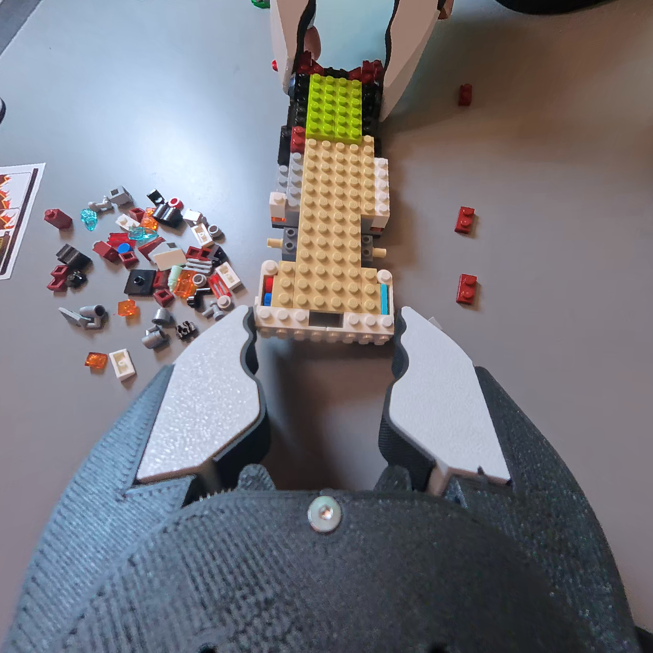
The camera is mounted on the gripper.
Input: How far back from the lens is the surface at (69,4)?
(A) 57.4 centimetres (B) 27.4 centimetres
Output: (B) 27.4 centimetres
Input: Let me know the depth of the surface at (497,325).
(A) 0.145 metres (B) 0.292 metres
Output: (A) 0.145 metres
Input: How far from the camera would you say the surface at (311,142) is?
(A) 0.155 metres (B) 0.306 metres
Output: (A) 0.155 metres
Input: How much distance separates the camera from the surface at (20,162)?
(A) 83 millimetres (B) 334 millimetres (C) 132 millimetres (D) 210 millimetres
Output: (D) 210 millimetres
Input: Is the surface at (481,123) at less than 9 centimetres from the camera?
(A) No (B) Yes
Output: (A) No
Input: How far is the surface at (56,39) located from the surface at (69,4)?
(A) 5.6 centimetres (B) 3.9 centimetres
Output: (A) 5.6 centimetres
